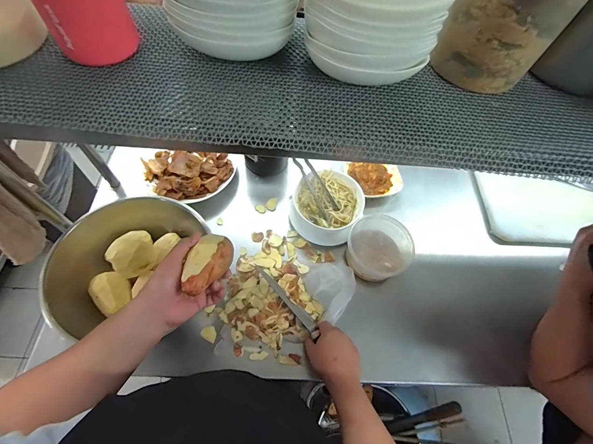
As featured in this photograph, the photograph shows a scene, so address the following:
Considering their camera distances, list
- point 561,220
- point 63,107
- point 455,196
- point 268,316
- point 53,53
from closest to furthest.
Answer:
1. point 63,107
2. point 53,53
3. point 268,316
4. point 561,220
5. point 455,196

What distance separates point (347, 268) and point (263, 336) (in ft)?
0.761

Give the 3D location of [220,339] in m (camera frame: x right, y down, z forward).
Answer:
(-0.159, 0.245, 0.631)

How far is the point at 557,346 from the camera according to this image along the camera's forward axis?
0.547 meters

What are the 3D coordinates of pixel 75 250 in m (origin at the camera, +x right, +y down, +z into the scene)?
(-0.457, 0.059, 0.625)

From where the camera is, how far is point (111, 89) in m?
0.357

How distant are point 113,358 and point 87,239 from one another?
0.344m

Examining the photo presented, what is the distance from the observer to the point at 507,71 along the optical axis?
36.9cm

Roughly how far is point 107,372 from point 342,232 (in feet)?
1.796

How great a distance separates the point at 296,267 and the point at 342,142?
425 millimetres

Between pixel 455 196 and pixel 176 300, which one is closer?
pixel 176 300

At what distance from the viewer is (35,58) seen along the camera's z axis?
381 mm

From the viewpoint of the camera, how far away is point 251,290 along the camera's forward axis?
2.131 ft

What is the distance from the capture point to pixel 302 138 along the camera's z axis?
0.336m

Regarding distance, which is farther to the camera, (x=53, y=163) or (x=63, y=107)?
(x=53, y=163)

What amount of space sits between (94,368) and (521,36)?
641mm

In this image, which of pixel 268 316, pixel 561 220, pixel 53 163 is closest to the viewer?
pixel 268 316

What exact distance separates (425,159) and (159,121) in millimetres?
302

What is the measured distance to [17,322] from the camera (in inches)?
62.61

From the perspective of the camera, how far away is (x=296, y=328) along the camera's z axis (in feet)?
2.054

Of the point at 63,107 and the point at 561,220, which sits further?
the point at 561,220

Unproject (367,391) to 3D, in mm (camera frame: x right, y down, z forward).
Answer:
(194, 460, 821)

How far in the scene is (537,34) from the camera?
0.329m
